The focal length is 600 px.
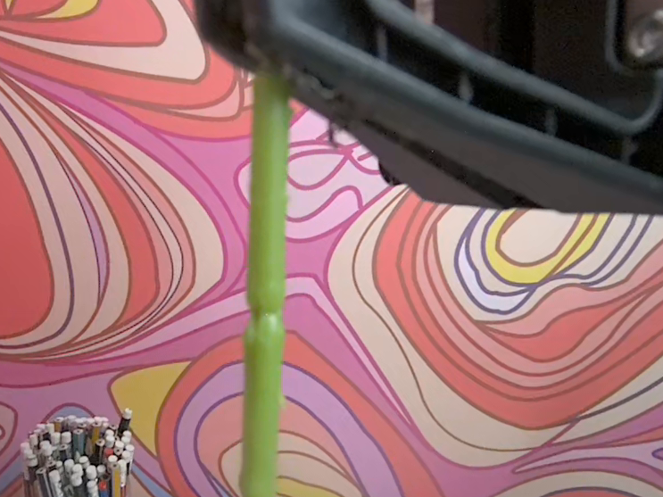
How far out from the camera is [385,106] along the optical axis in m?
0.08

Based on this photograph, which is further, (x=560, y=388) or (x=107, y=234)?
(x=560, y=388)

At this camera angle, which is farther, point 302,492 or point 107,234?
point 302,492

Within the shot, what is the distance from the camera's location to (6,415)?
62.4cm

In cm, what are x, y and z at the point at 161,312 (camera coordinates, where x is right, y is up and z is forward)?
(-18.0, -6.4, 60.5)

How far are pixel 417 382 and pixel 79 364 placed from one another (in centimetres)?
36.1

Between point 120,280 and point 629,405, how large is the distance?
0.54 metres

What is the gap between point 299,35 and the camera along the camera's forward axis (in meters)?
0.07

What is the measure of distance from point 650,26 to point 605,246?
55.2 centimetres

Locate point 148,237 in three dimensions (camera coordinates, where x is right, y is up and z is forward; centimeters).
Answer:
(-18.8, 1.0, 58.8)

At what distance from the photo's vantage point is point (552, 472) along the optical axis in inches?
26.15

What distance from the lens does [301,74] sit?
70 mm

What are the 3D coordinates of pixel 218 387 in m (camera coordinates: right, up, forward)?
(-0.124, -0.141, 0.626)

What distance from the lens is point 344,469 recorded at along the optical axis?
65.3cm

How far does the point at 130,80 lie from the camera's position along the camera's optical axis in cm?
55.6

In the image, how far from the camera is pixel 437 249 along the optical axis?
60.3cm

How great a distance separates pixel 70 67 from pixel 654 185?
55.9 centimetres

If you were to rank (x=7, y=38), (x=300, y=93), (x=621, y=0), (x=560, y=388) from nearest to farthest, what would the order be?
(x=300, y=93), (x=621, y=0), (x=7, y=38), (x=560, y=388)

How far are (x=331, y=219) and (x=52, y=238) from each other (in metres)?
0.29

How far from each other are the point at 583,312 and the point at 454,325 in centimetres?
12.2

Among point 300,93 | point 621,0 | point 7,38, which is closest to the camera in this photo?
point 300,93

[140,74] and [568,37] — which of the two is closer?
[568,37]

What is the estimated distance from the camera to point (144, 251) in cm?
59.1
